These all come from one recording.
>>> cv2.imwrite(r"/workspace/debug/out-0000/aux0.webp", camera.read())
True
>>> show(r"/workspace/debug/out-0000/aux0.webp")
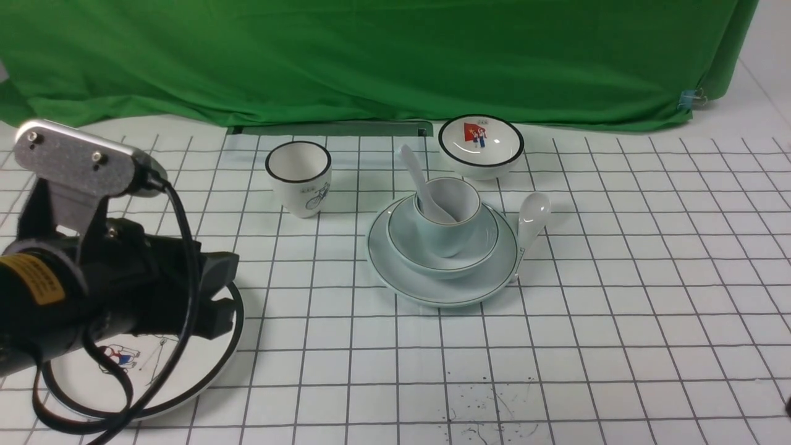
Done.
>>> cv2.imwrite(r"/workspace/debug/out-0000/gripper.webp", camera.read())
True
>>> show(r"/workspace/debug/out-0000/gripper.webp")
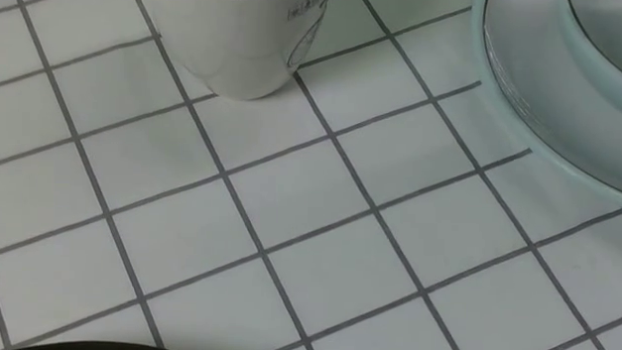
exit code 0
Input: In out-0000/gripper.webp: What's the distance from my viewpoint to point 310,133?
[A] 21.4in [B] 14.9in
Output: B
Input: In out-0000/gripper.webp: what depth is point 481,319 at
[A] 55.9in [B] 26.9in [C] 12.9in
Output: C
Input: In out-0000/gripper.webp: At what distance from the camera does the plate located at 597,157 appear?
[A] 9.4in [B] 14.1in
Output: B
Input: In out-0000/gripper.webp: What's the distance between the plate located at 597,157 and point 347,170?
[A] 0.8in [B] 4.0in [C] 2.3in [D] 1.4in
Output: B
